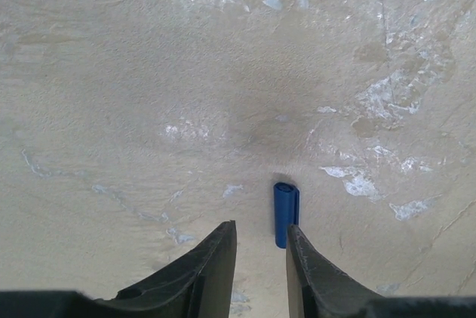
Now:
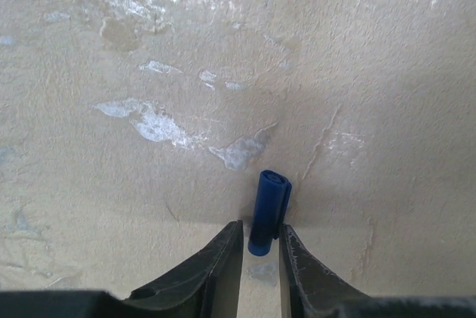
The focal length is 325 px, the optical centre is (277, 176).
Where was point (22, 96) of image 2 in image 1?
[271, 153]
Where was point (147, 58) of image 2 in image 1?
[375, 143]
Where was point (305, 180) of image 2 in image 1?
[444, 231]
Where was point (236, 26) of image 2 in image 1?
[443, 133]
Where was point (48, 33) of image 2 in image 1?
[314, 118]
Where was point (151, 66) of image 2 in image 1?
[375, 149]
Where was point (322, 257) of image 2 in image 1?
[432, 282]
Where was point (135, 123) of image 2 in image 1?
[345, 182]
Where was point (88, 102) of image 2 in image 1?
[318, 164]
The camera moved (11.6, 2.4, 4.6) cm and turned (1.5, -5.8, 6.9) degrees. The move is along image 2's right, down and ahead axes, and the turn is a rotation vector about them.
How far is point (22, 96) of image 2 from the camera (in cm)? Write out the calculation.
In image 1: (271, 153)
Lens distortion: small
Corrected for the turn = (271, 153) rotated by (-1.5, 5.8, -6.9) degrees = (302, 160)
Shift in x = 302 - 22 = 280 px
Pixels from centre = 302 - 277 = 25 px
Depth = (focal length · move right - pixels from centre · move ahead) / shift = (325 · 11.6 - 25 · 4.6) / 280 = (3770 - 115) / 280 = 3655 / 280 = 13.1 cm
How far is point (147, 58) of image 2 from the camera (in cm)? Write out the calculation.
In image 1: (375, 143)
Lens distortion: small
Corrected for the turn = (375, 143) rotated by (-1.5, 5.8, -6.9) degrees = (407, 137)
Shift in x = 407 - 147 = 260 px
Pixels from centre = 407 - 277 = 130 px
Depth = (focal length · move right - pixels from centre · move ahead) / shift = (325 · 11.6 - 130 · 4.6) / 260 = (3770 - 598) / 260 = 3172 / 260 = 12.2 cm
